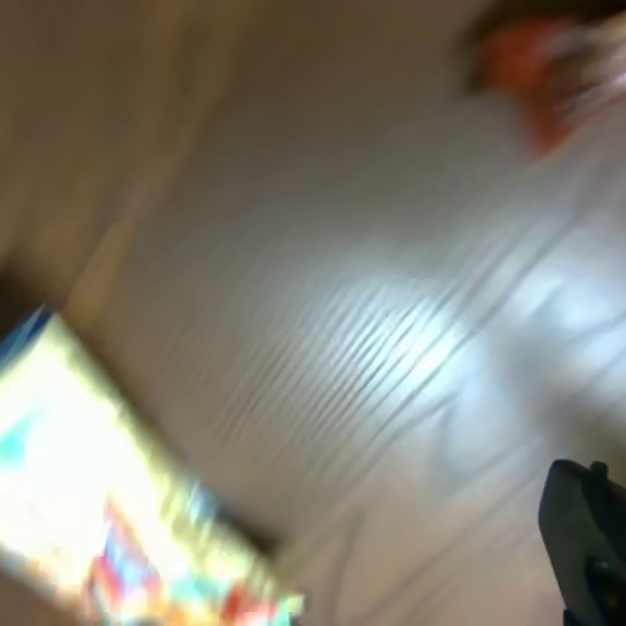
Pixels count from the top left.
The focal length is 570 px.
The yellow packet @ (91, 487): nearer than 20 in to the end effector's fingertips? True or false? true
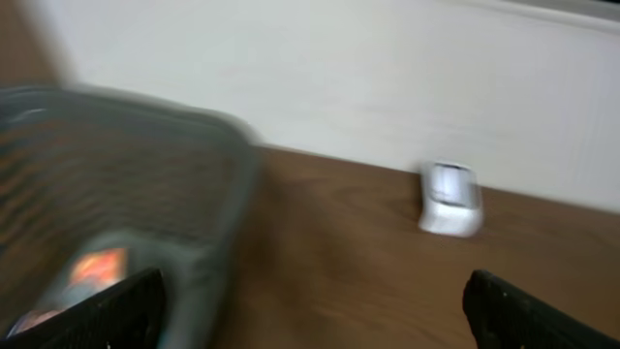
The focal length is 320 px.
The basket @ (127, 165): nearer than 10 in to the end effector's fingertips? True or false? false
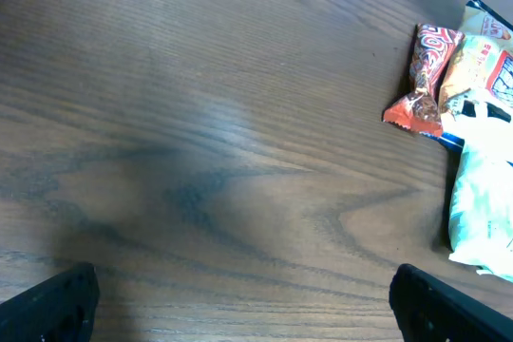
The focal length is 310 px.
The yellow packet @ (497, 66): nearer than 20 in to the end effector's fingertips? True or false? true
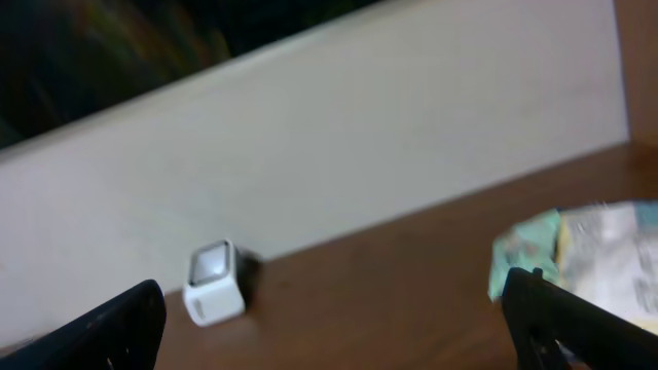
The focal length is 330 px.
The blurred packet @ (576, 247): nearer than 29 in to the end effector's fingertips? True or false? true
